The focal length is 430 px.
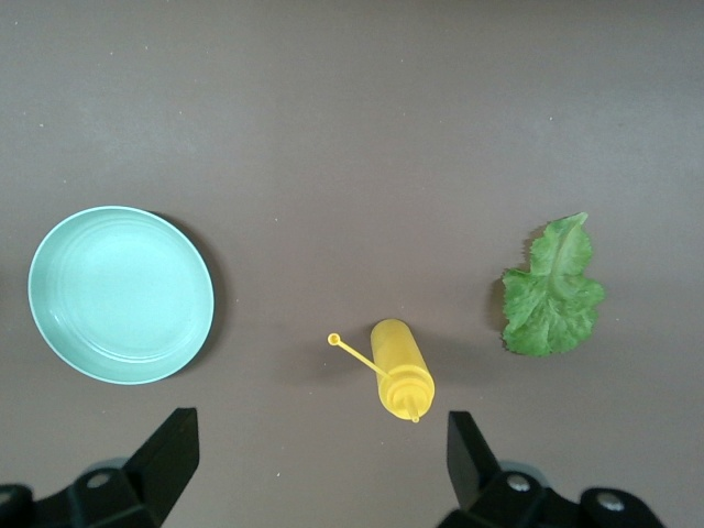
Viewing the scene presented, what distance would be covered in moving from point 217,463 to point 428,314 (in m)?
0.317

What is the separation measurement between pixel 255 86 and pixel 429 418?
0.426 metres

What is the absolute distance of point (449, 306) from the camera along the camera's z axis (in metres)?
0.489

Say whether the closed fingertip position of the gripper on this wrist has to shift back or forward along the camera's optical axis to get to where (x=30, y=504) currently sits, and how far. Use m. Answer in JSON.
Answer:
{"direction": "back", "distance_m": 0.059}

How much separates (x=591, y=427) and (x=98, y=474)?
562mm

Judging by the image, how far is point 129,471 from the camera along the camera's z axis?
4.47 inches

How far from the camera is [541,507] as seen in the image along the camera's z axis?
0.097m

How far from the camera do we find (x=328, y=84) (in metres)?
0.445

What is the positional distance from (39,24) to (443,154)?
439 mm

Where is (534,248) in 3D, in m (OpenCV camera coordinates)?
(0.199, -0.020, 0.471)

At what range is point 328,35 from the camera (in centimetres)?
43.7

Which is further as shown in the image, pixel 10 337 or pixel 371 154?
pixel 10 337

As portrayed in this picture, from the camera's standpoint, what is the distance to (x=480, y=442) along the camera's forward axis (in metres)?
0.124

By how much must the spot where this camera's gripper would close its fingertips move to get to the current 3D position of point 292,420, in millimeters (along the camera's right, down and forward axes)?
(-65, 127, 347)

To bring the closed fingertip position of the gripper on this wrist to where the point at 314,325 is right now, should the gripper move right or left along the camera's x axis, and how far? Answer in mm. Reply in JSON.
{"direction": "left", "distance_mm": 36}

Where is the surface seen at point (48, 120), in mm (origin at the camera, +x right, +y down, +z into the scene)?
(-326, -155, 449)

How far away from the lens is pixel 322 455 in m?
0.519

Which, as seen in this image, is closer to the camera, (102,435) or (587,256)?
(587,256)

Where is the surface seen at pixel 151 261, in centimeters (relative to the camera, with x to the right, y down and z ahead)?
(-22.5, -0.5, 46.9)

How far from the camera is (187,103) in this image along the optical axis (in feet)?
1.468

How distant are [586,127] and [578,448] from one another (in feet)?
1.257

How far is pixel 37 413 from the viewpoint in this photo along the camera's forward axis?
1.658 feet

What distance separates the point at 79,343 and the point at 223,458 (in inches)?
8.46

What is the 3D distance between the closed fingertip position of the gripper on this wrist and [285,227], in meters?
0.330
